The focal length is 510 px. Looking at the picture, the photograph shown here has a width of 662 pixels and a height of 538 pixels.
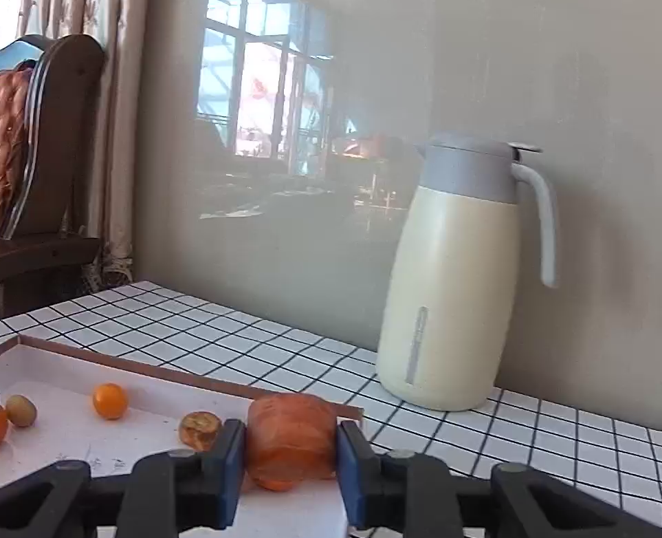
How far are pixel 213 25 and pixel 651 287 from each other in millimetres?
711

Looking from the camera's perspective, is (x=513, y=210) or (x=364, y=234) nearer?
(x=513, y=210)

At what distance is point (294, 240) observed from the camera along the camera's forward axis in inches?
28.17

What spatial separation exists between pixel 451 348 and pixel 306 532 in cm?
24.3

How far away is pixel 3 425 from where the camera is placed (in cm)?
32.4

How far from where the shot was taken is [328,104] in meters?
0.667

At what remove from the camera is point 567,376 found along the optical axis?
1.872ft

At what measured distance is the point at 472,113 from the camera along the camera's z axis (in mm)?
586

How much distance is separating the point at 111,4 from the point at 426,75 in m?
0.538

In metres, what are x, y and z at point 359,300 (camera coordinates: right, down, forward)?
(0.037, 0.042, 0.683)

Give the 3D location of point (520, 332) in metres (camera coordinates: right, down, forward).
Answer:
(0.231, 0.074, 0.593)

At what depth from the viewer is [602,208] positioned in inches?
20.97

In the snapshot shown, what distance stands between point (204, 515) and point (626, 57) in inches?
24.53

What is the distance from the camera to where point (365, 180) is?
0.659 meters

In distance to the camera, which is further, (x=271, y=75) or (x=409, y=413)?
(x=271, y=75)

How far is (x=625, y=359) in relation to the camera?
1.761ft

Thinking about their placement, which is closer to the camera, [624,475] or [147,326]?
[624,475]
